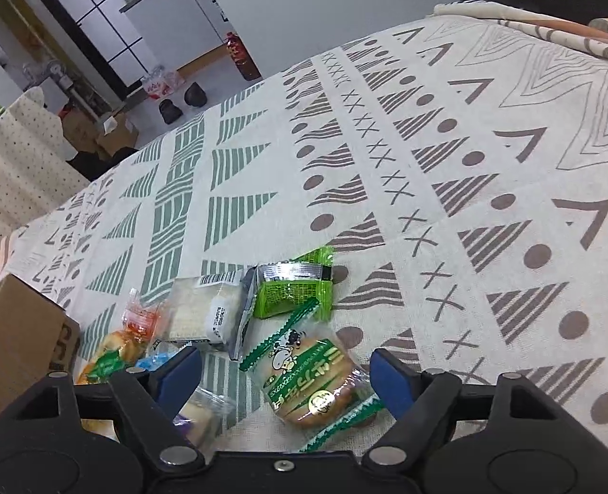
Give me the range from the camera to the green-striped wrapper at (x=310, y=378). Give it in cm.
16.6 cm
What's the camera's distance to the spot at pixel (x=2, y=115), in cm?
65.0 cm
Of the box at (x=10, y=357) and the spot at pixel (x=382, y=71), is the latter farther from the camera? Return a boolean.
True
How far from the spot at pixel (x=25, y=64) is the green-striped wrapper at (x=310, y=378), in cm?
342.2 cm
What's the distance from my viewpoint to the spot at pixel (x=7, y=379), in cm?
20.3 cm
